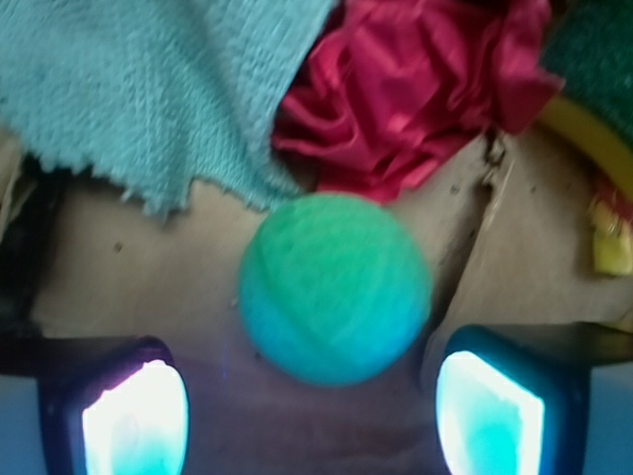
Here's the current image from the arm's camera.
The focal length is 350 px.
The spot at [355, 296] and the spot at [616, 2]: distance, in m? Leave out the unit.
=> 0.088
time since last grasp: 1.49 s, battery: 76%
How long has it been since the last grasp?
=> It has been 1.49 seconds since the last grasp.
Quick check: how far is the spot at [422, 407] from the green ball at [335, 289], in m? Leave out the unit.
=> 0.061
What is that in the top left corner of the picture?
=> It's a light blue, textured cloth with a frayed edge.
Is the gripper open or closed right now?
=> It's open.
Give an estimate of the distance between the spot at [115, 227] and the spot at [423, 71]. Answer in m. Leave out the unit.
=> 0.079
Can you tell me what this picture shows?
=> A robot gripper's two glowing fingertips are near a green ball on a brown surface, with a blue cloth and crumpled red fabric behind it.
